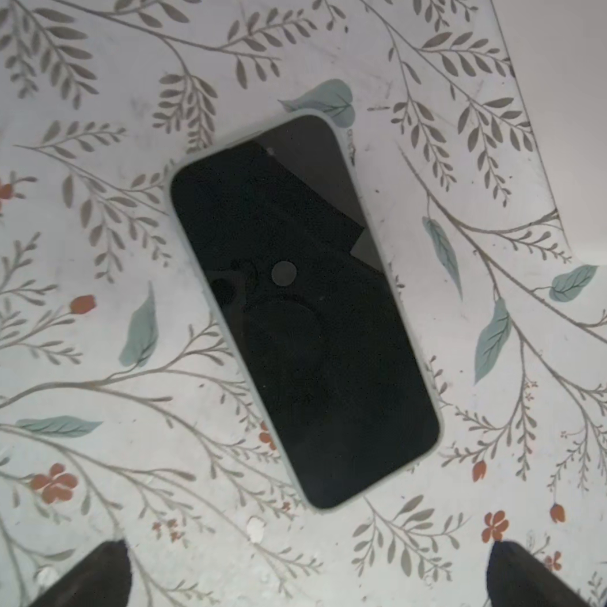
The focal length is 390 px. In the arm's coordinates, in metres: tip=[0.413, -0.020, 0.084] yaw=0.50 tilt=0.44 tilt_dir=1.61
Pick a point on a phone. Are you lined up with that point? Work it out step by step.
Phone: pixel (266, 203)
Where the gripper would land: (282, 458)
Offset right in the image ≈ -0.005 m
Offset up in the image ≈ 0.097 m
Image right, in the arm's axes = (cos(yaw), sin(yaw)) = (cos(0.50), sin(0.50)) = (0.878, 0.479)
Image up, in the arm's axes = (-sin(yaw), cos(yaw)) = (-0.479, 0.878)
Move = offset right × image right + offset up × image up = -0.005 × (0.878, 0.479) + 0.097 × (-0.479, 0.878) = (-0.051, 0.083) m
New position = tip + move = (0.413, -0.020) + (-0.051, 0.083) = (0.362, 0.063) m
Distance to move = √((-0.051)² + 0.083²) = 0.097 m
Lined up (within 0.02 m)? 0.097 ≥ 0.02, so no
